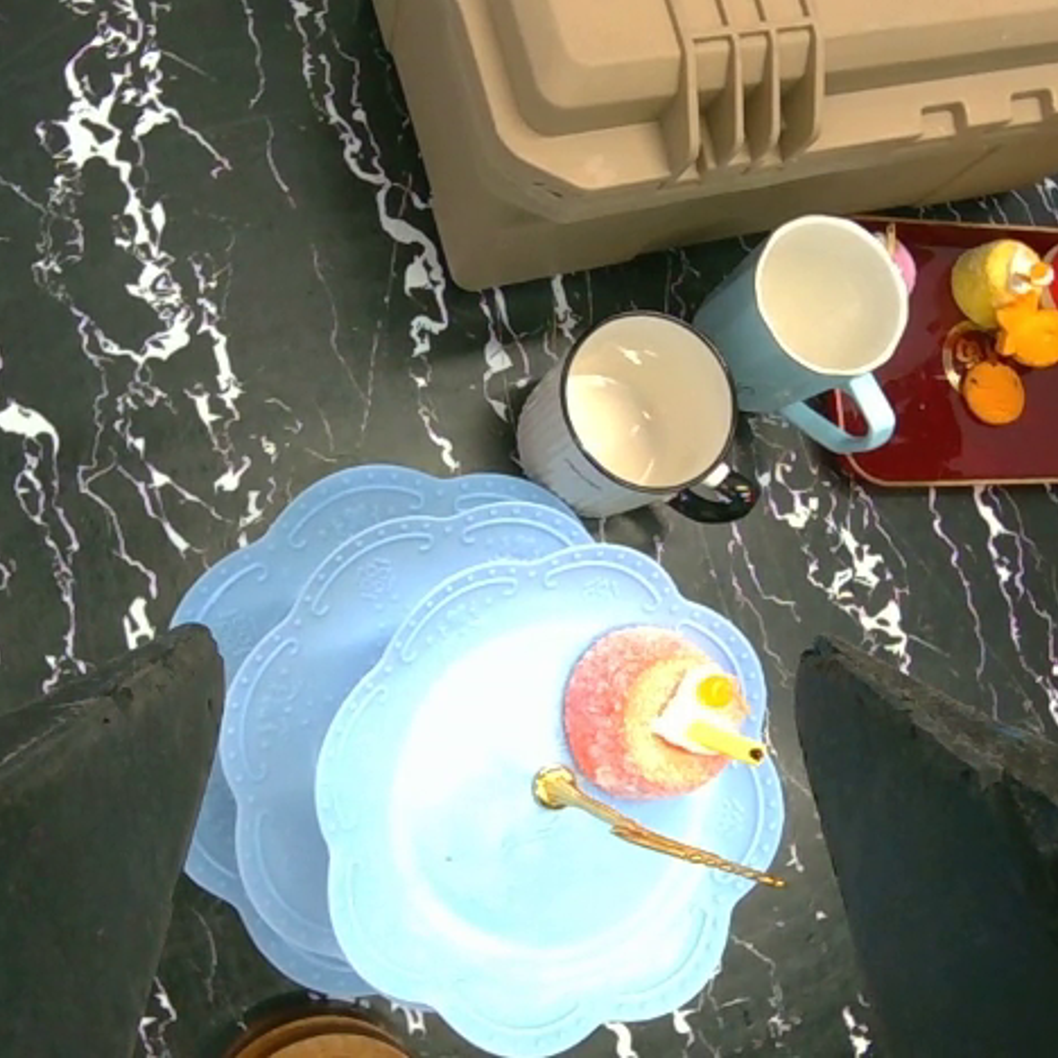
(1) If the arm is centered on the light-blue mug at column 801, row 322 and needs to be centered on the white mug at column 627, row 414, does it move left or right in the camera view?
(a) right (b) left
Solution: b
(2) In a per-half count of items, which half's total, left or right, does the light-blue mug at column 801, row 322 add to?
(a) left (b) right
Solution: b
